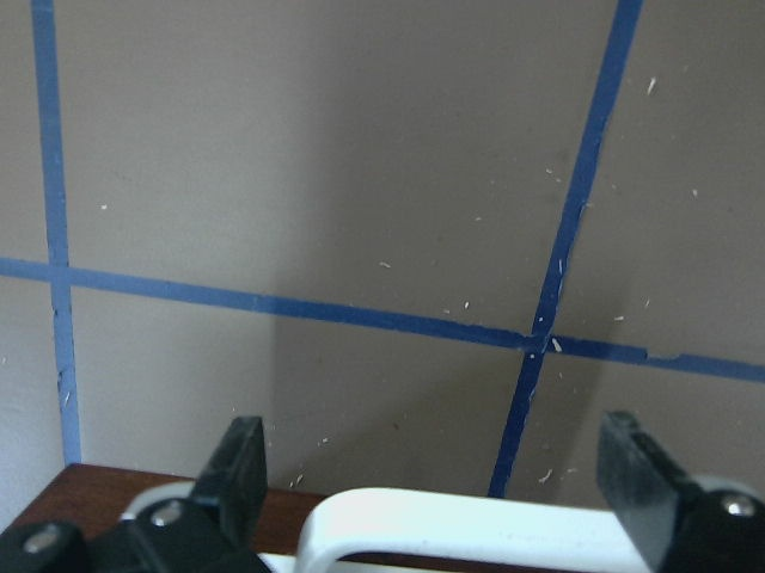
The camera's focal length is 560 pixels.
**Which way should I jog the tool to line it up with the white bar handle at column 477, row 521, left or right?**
Right.

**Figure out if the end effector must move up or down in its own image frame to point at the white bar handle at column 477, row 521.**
Down.

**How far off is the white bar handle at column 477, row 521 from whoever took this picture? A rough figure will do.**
16 centimeters.

